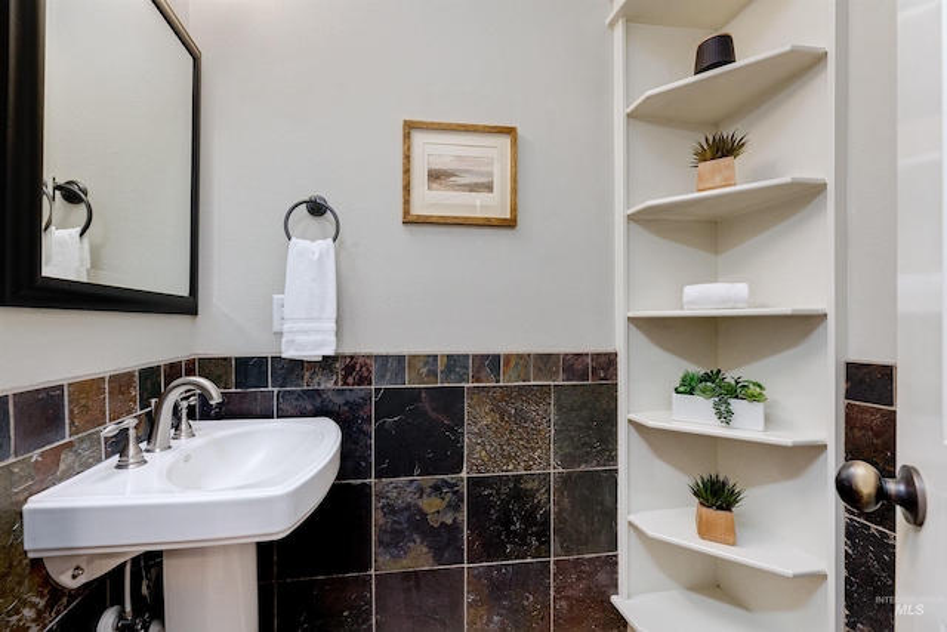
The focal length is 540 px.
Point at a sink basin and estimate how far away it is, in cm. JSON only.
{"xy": [193, 492], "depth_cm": 101.9}
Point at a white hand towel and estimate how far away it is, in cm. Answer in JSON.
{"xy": [309, 301], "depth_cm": 155.0}
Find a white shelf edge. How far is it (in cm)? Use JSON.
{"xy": [739, 552], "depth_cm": 148.8}
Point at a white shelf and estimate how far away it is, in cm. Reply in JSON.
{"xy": [724, 88], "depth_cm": 160.6}
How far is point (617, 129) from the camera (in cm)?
179.0
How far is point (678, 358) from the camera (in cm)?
179.2
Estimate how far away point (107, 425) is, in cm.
119.3
